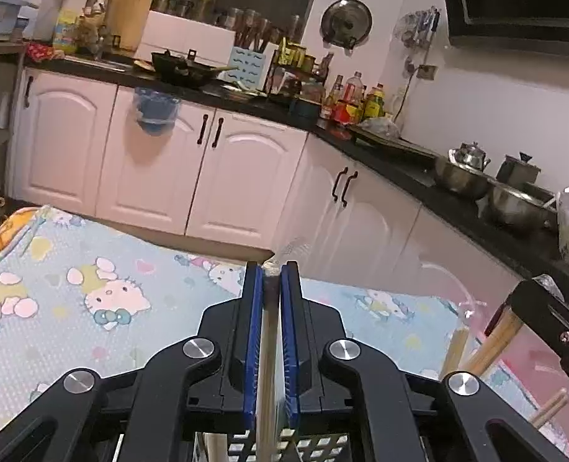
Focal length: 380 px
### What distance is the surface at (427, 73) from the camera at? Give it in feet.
5.7 feet

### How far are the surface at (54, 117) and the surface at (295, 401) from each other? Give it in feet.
5.2 feet

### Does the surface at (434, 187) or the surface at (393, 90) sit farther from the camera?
the surface at (393, 90)

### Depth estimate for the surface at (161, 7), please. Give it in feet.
5.6 feet

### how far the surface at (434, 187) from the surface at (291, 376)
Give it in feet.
3.0 feet

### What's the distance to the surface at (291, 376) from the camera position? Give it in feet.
0.3 feet

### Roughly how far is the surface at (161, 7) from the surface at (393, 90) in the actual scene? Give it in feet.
4.4 feet

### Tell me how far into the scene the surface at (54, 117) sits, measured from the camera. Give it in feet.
4.2 feet

